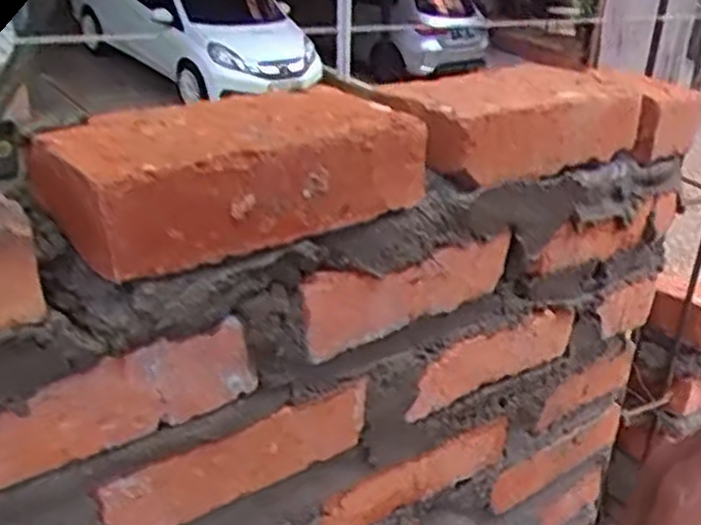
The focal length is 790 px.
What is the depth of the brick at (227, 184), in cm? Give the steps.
Opposite edges: (35, 199), (426, 139)
True span ≈ 17.7 cm
Span in pixels = √((426 − 35)² + (199 − 139)²) = 396 px
Depth = focal length × true span / span in pixels = 790 × 17.7 / 396 = 35.3 cm
